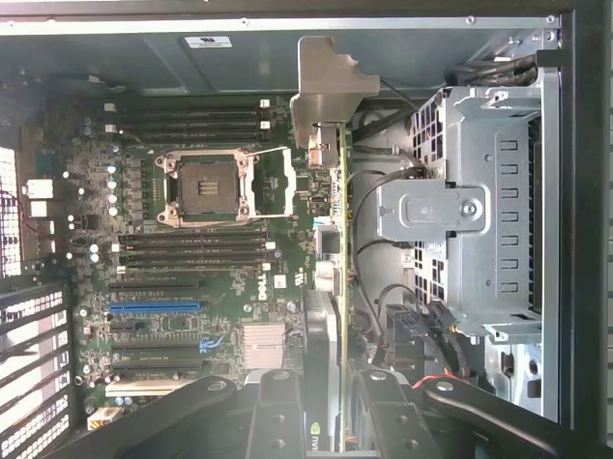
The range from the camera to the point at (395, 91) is 35.6 centimeters.
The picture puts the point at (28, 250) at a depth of 34.7 centimeters.
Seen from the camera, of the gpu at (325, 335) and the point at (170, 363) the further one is the point at (170, 363).
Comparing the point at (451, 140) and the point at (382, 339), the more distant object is the point at (382, 339).
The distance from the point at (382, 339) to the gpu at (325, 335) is 24.8 centimeters.
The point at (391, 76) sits 33.9 centimeters from the camera.
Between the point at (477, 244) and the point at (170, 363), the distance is 31.0 centimeters.
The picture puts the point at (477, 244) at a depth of 30.4 centimeters.
